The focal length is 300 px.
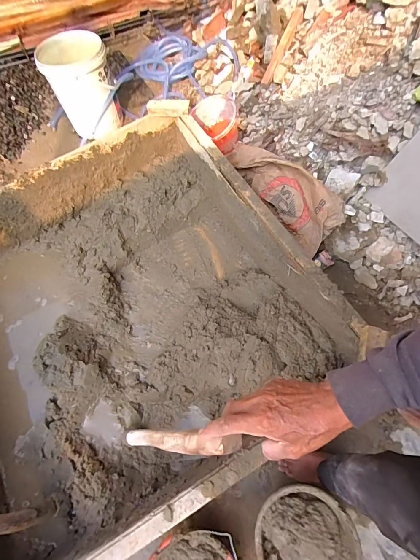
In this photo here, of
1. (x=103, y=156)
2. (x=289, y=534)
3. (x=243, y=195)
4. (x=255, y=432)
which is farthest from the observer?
(x=103, y=156)

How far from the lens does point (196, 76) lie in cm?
161.2

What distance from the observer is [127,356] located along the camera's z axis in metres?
1.080

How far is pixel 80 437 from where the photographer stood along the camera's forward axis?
932 mm

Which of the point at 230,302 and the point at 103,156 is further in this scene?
the point at 103,156

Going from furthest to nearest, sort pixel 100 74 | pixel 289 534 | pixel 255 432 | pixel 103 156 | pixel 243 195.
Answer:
pixel 100 74 → pixel 103 156 → pixel 243 195 → pixel 289 534 → pixel 255 432

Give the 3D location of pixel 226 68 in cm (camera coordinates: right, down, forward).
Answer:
(8.1, -105.8, 151.3)

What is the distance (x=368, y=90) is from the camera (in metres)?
1.043

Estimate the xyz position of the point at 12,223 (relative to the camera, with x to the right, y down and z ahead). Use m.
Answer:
(-0.766, -0.220, 1.170)

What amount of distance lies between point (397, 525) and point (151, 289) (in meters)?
0.967

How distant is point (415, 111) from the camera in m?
0.997

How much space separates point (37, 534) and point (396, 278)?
4.649 feet

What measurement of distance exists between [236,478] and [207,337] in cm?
37.5

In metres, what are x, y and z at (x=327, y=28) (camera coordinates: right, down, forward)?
(0.459, -0.982, 1.180)

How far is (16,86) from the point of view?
1602 millimetres

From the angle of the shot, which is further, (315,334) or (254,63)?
(254,63)

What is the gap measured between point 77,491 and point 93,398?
0.821 ft

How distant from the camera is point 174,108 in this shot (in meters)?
1.111

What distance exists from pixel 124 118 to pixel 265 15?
2.616 ft

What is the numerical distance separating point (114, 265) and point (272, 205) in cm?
68.6

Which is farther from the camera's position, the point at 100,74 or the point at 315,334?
the point at 100,74

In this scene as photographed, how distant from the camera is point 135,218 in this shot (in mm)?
1223

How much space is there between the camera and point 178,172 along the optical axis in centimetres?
126.2
